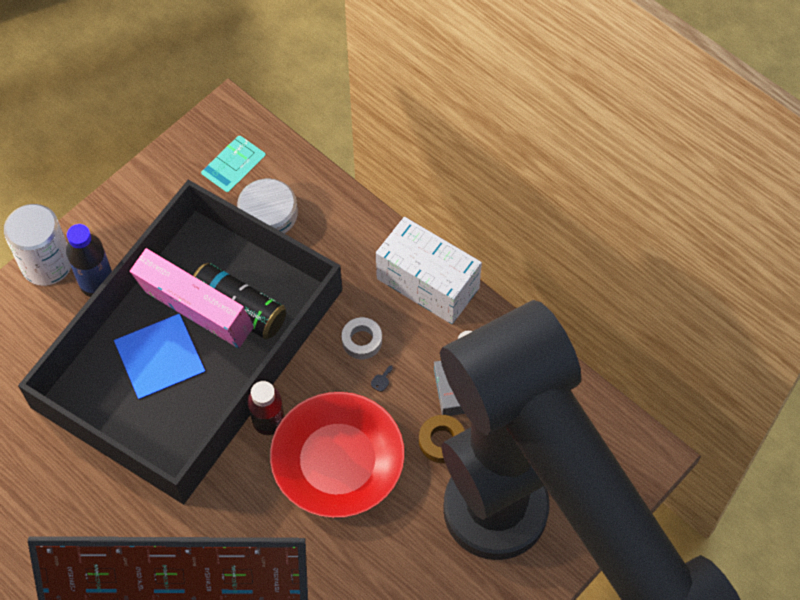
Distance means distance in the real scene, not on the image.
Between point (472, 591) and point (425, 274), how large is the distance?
0.43 meters

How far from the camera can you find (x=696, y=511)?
112.73 inches

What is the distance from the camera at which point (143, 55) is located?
11.345ft

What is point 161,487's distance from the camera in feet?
6.50

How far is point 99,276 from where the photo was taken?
2.09m

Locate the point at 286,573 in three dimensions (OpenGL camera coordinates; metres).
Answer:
(-0.136, -0.327, -1.799)

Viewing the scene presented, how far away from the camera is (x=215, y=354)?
2.09m

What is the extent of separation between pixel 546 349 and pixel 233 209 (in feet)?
2.27

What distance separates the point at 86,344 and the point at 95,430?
0.18 meters

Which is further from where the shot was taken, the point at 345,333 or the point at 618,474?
the point at 345,333

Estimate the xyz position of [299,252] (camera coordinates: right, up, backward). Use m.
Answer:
(-0.140, 0.066, -2.098)

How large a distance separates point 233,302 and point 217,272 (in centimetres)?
11.7

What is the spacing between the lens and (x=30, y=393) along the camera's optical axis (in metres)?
1.98

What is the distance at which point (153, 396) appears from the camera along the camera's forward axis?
6.755ft

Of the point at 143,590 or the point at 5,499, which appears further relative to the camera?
the point at 5,499

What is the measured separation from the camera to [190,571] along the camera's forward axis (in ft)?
5.90

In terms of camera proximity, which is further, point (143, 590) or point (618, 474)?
point (143, 590)
